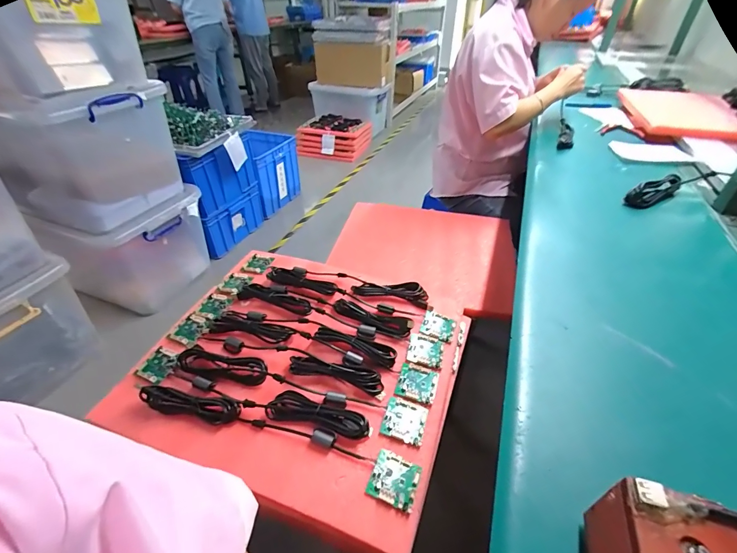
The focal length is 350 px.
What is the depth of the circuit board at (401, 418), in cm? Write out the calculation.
Opposite edges: (384, 414), (424, 428)
Physical size ≈ 6.1 cm
Apparent size = √((424 - 384)² + (428 - 414)²) = 42 px
Depth = focal length · physical size / apparent size = 350 · 6.1 / 42 = 50.8 cm
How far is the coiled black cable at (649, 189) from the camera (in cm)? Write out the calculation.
Opposite edges: (623, 201), (681, 184)
Physical size ≈ 11.3 cm
Apparent size = √((681 - 623)² + (201 - 184)²) = 60 px
Depth = focal length · physical size / apparent size = 350 · 11.3 / 60 = 65.9 cm
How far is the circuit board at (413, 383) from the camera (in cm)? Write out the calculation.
Opposite edges: (398, 378), (436, 390)
Physical size ≈ 6.2 cm
Apparent size = √((436 - 398)² + (390 - 378)²) = 40 px
Depth = focal length · physical size / apparent size = 350 · 6.2 / 40 = 54.2 cm
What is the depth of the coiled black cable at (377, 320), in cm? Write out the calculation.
Opposite edges: (332, 306), (411, 329)
Physical size ≈ 14.8 cm
Apparent size = √((411 - 332)² + (329 - 306)²) = 82 px
Depth = focal length · physical size / apparent size = 350 · 14.8 / 82 = 63.2 cm
